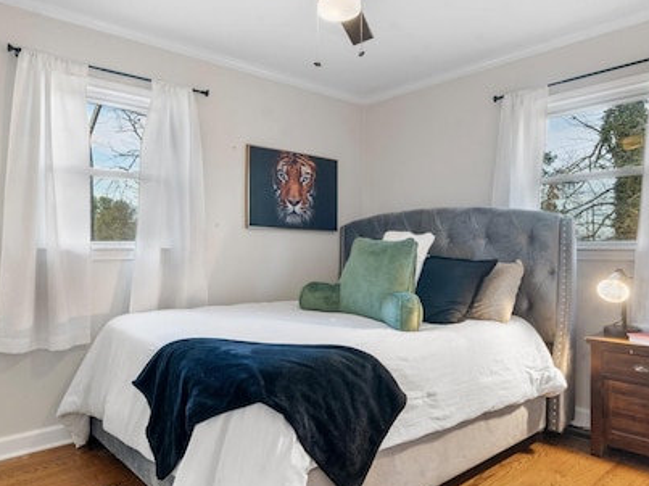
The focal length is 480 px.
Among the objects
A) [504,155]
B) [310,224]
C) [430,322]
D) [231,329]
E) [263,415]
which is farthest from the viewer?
[310,224]

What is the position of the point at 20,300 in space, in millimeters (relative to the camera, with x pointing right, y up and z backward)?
(-1589, -298, -2421)

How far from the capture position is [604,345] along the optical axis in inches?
102

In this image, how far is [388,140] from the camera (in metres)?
4.18

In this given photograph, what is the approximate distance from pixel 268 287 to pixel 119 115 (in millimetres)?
1599

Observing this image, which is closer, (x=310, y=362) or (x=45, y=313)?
(x=310, y=362)

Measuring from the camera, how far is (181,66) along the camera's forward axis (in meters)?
3.20

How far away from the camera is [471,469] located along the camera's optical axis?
7.94 ft

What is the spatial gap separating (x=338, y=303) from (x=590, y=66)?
7.04 feet

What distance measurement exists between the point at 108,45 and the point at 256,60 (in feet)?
3.31

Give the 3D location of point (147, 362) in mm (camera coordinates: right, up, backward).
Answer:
(-737, -498, -1948)

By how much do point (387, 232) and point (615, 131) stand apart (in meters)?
1.54

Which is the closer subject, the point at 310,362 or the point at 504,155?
the point at 310,362

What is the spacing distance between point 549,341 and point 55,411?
2.87m

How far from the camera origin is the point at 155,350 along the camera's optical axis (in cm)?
196

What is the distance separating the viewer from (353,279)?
282 centimetres

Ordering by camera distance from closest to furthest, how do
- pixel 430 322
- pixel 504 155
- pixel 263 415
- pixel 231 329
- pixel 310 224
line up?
pixel 263 415 < pixel 231 329 < pixel 430 322 < pixel 504 155 < pixel 310 224

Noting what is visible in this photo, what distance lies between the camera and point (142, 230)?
2910 mm

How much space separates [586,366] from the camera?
3.01 metres

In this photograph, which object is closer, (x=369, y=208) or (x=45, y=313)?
(x=45, y=313)

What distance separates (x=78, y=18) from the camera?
2.73 metres

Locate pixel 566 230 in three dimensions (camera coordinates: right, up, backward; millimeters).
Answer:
(1399, 69, -2857)

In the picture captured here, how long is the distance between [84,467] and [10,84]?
2.06 meters
